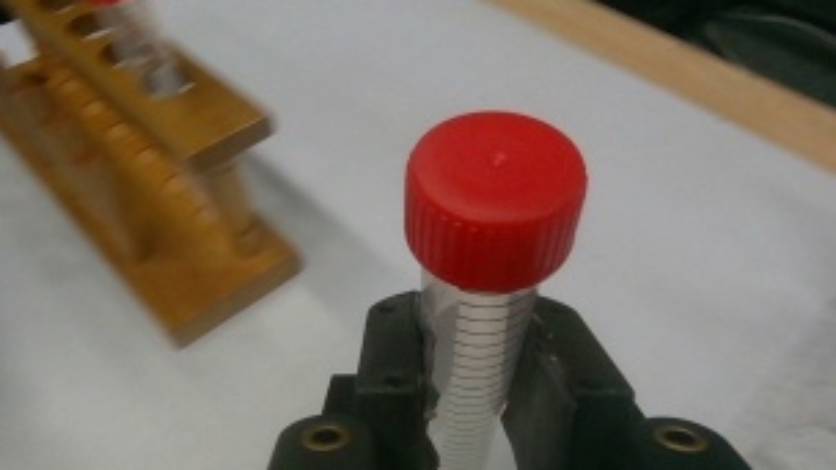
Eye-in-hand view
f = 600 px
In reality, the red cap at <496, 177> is 1.6 centimetres wide.
